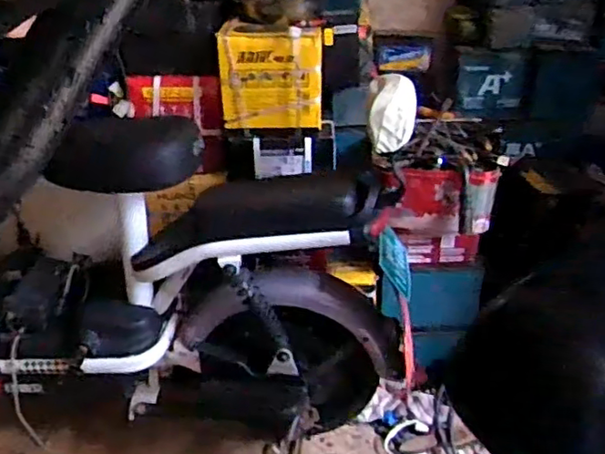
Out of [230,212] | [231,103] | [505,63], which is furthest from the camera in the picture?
[505,63]

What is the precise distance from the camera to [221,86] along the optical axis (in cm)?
116.8

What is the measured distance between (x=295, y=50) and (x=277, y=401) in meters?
0.672

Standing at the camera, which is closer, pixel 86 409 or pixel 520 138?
pixel 86 409

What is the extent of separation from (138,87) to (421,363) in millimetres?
918

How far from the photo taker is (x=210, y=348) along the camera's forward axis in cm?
120.1

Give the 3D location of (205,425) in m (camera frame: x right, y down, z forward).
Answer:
(-0.199, 0.407, 1.239)

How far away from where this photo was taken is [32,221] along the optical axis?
1.407 metres

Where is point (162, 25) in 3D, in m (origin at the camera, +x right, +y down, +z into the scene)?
(-0.277, -0.399, 1.191)

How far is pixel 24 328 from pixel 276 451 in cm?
54.0

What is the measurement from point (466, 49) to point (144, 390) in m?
1.108

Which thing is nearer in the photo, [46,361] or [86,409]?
[46,361]

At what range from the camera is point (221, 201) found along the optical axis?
1073 millimetres

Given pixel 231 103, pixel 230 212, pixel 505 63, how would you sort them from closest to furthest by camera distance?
pixel 230 212, pixel 231 103, pixel 505 63

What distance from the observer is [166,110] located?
121.7 cm

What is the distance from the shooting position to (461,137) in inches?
53.75

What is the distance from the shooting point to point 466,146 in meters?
1.281

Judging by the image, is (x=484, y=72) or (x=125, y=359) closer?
(x=125, y=359)

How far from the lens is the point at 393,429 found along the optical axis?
1384 mm

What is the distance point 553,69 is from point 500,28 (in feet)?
0.552

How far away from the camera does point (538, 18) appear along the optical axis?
58.58 inches

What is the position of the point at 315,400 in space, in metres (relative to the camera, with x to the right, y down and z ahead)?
(0.026, 0.346, 1.201)

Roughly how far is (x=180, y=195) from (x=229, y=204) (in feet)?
0.865
